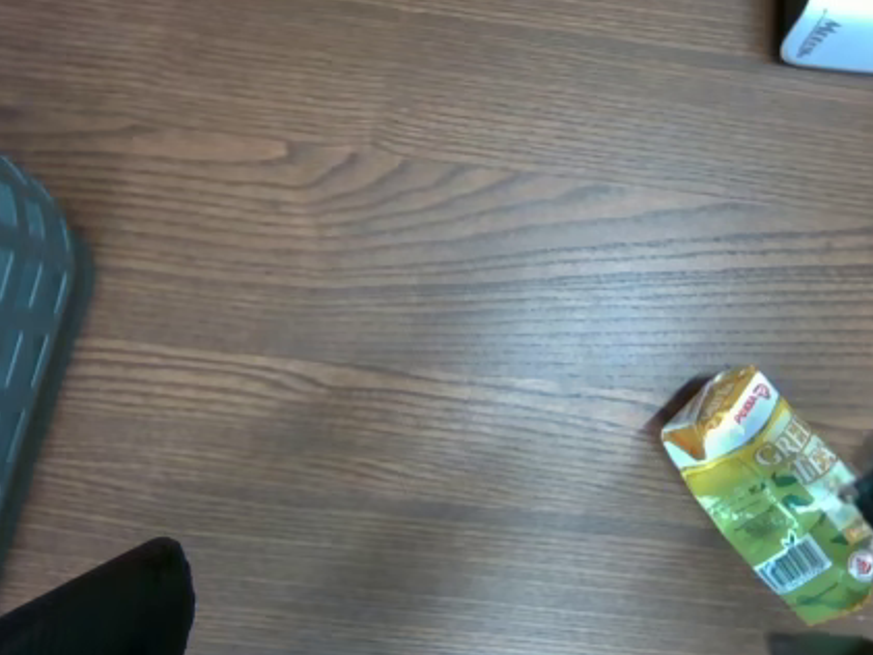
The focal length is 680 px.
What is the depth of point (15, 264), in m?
0.278
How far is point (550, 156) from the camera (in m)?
0.396
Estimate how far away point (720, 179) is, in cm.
40.5
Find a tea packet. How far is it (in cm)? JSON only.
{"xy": [770, 508], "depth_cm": 33.1}
